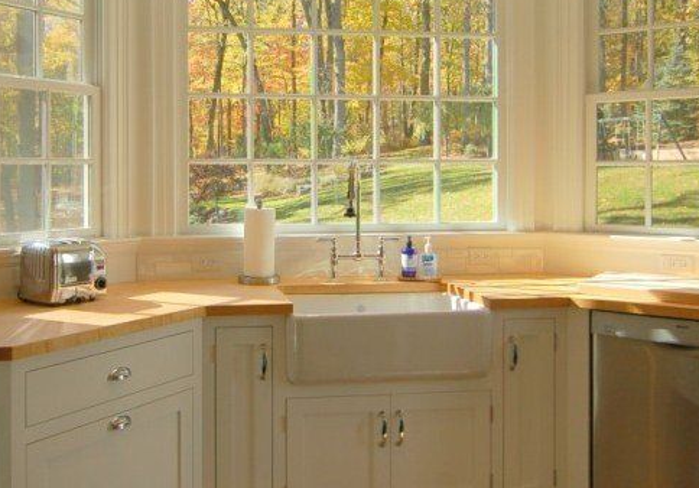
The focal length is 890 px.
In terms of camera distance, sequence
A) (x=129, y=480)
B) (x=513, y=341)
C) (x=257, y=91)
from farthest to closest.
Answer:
(x=257, y=91), (x=513, y=341), (x=129, y=480)

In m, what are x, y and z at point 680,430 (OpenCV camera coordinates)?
(1.07, 0.61, 2.92)

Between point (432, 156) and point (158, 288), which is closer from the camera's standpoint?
point (158, 288)

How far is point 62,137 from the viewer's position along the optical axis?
3.30 meters

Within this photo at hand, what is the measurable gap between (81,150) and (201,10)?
0.77 metres

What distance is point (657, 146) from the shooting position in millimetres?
3715

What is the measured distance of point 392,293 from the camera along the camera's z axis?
11.4 ft

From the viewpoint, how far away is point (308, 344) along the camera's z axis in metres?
2.92

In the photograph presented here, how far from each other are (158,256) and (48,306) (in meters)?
0.70

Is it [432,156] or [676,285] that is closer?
[676,285]

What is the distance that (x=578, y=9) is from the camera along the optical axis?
3770mm

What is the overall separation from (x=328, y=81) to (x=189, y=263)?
0.97 m

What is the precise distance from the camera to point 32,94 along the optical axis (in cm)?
318

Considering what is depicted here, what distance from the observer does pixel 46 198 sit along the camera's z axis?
3.24 m

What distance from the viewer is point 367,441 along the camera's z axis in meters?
3.05

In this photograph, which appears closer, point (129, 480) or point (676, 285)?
point (129, 480)

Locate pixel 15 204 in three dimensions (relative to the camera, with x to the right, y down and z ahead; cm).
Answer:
(-120, -14, 314)

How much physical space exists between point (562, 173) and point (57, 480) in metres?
2.41

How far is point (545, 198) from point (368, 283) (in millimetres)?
927

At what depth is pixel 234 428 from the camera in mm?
2943

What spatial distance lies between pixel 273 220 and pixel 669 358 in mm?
1487

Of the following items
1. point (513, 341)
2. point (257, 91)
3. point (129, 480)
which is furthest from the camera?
point (257, 91)

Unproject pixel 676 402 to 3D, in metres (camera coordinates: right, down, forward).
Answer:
(1.06, 0.51, 2.92)
